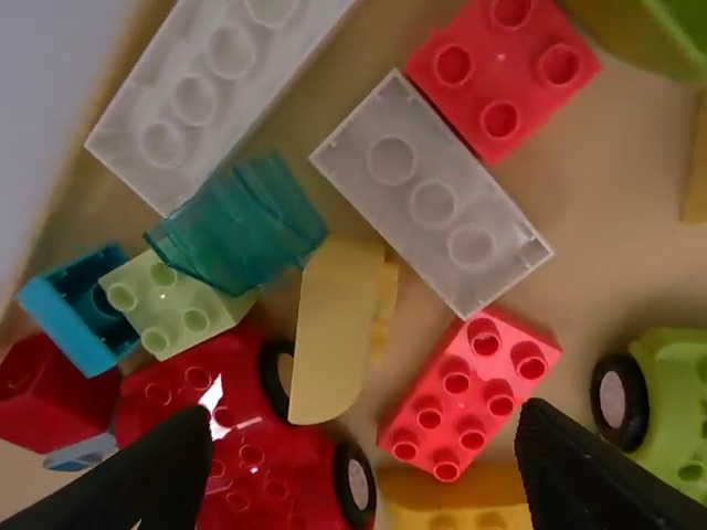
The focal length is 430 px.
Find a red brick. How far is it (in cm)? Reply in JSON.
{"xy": [470, 392], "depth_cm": 13.9}
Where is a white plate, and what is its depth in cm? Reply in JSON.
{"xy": [432, 200], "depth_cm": 11.7}
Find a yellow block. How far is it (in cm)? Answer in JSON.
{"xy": [458, 499], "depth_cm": 15.0}
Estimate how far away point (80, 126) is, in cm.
13.5
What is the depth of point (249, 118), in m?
0.117
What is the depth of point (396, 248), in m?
0.123
